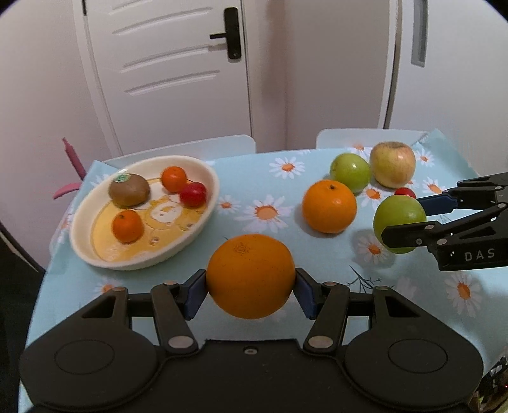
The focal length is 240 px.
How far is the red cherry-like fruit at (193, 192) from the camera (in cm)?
29.5
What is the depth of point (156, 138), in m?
1.186
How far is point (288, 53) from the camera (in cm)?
89.8
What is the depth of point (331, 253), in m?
0.235
